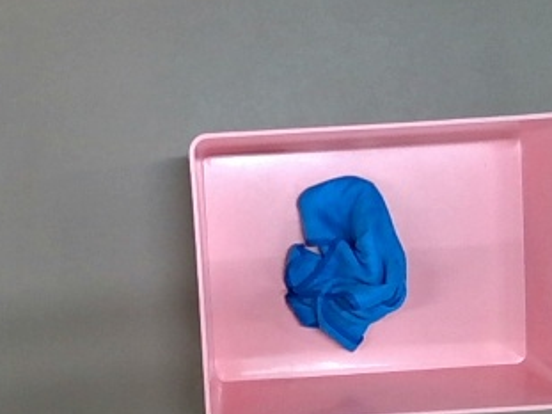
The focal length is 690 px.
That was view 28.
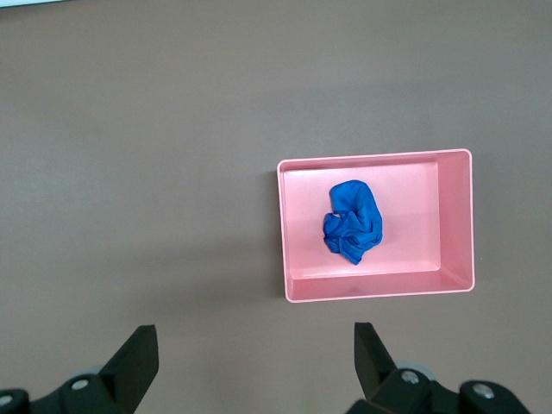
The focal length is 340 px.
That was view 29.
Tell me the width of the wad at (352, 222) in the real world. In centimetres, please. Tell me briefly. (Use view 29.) Something like 10.9 cm.
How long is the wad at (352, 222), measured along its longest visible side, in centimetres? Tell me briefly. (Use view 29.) Around 15.7 cm, longest side.
